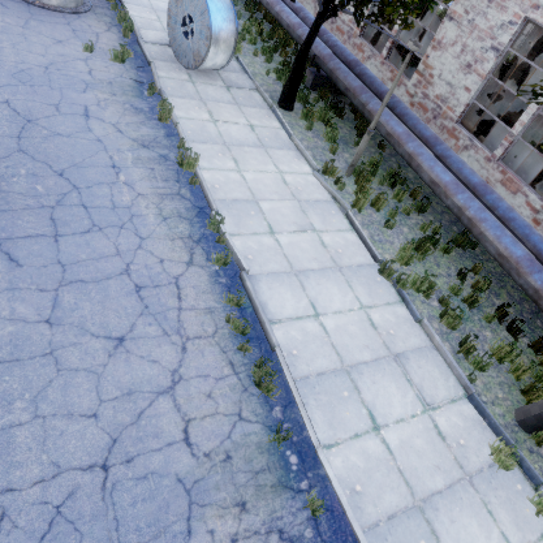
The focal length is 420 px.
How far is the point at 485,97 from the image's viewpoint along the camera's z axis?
64.9 feet

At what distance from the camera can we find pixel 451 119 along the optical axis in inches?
506

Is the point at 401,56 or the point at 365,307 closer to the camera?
the point at 365,307

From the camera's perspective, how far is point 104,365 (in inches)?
209

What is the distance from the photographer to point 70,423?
474 cm

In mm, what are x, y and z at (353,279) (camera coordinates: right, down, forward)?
(1586, 141, 7908)

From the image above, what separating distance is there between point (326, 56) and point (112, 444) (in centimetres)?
1242

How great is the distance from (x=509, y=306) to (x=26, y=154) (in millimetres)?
9482

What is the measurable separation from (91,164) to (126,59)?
191 inches

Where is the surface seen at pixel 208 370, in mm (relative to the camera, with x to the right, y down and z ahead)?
(-831, 1332, 5691)

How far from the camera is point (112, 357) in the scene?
5.41 metres

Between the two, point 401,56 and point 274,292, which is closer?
point 274,292

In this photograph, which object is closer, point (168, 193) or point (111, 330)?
point (111, 330)

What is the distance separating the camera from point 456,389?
6.77 metres

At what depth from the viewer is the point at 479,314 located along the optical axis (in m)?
8.38

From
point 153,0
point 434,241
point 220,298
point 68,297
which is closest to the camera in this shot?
point 68,297

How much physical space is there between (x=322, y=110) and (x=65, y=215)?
8.16 m

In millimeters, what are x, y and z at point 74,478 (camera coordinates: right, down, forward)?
(-2010, 2124, 4405)

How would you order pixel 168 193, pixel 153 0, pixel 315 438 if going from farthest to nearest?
pixel 153 0 → pixel 168 193 → pixel 315 438

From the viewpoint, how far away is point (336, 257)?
8203 millimetres

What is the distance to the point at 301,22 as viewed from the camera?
46.9ft

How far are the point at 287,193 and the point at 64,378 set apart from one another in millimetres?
5825

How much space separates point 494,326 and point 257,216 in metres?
5.28
